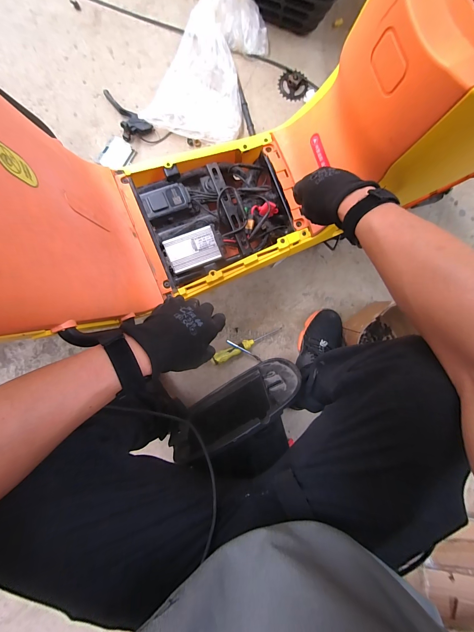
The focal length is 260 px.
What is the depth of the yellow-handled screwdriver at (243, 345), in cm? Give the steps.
Opposite edges: (213, 361), (281, 328)
Physical size across the view ≈ 20.3 cm
Size in the image = √((281 - 213)² + (361 - 328)²) = 76 px
Depth = focal length · physical size / size in the image = 260 · 20.3 / 76 = 69.4 cm
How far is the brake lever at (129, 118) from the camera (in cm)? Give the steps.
Opposite edges: (103, 92), (153, 132)
Physical size across the view ≈ 16.8 cm
Size in the image = √((153 - 103)² + (132 - 92)²) = 64 px
Depth = focal length · physical size / size in the image = 260 · 16.8 / 64 = 68.2 cm
